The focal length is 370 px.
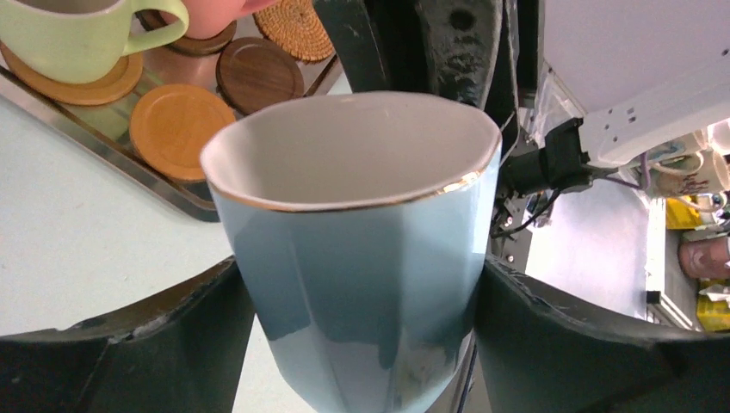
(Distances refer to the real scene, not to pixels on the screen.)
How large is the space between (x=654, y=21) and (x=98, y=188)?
2.683ft

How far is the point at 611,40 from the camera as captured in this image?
660mm

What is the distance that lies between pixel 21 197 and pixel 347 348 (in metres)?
0.300

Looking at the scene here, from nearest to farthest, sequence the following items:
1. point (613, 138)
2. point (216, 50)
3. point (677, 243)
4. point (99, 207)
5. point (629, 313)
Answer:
point (99, 207)
point (216, 50)
point (613, 138)
point (629, 313)
point (677, 243)

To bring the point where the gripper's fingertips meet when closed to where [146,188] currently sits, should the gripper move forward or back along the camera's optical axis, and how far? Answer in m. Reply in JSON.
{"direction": "forward", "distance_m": 0.156}

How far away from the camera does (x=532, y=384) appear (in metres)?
0.088

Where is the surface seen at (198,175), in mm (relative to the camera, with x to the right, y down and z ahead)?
(-150, -28, 327)

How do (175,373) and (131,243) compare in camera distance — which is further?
(131,243)

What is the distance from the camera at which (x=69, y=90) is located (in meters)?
0.287

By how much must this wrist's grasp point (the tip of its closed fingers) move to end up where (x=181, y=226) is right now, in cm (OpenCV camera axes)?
(-16.0, -0.2, 16.9)

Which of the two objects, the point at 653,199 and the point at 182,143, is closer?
the point at 182,143

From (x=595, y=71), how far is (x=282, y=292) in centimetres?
83.0

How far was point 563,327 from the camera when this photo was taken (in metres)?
0.074

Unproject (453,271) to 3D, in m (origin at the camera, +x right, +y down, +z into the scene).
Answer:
(0.022, 0.017, 0.096)

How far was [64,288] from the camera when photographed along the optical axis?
267 millimetres

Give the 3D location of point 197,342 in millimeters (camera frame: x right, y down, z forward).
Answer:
(-42, 33, 91)

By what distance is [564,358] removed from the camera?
74 mm

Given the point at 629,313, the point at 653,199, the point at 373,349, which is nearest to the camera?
the point at 373,349

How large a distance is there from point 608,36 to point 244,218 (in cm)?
79.7

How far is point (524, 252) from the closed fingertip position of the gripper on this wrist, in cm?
48.6

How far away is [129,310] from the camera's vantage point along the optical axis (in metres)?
0.084

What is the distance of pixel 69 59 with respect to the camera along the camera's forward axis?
0.816ft

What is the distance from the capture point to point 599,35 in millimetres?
663

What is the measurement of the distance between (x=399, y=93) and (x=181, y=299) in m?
0.097

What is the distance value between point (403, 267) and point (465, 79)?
7.2 centimetres

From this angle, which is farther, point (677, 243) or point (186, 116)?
point (677, 243)

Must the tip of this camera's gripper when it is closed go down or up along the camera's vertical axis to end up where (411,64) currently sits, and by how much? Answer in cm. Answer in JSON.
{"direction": "up", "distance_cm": 7.1}
